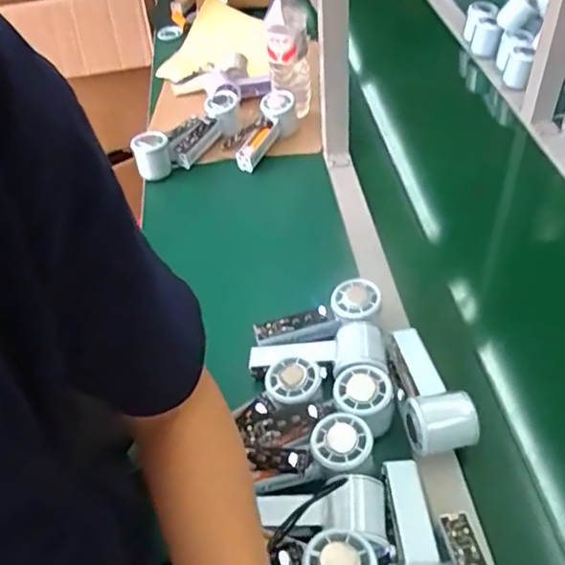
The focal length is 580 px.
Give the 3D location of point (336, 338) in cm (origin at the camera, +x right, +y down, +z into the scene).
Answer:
(6.0, 6.2, 64.3)

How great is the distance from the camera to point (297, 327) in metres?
0.66

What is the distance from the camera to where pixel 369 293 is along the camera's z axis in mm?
657

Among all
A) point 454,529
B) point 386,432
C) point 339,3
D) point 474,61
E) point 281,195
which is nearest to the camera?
point 454,529

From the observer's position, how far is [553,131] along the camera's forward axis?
2.961 feet

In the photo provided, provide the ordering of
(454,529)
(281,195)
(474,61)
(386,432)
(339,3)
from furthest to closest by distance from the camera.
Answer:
(474,61) → (281,195) → (339,3) → (386,432) → (454,529)

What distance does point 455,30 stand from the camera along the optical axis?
115.4 cm

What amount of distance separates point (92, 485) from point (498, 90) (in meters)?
0.93

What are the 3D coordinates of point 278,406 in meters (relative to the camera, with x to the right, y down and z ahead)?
(-0.004, 0.125, 0.584)

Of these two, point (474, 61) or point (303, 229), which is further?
point (474, 61)

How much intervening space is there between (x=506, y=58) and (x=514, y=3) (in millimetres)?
117

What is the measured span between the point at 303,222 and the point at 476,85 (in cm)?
53.5

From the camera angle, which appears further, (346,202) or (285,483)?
(346,202)

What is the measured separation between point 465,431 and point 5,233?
0.48 m

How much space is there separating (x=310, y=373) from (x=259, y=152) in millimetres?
448

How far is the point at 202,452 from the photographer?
1.128ft

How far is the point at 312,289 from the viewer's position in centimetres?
68.9

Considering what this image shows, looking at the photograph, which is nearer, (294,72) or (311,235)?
(311,235)

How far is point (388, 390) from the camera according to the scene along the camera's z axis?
57.3 centimetres

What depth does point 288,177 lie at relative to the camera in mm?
900

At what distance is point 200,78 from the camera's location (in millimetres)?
1065

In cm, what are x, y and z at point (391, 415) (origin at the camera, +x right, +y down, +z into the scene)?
(11.7, 14.2, 62.2)

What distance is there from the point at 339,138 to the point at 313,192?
0.331 ft
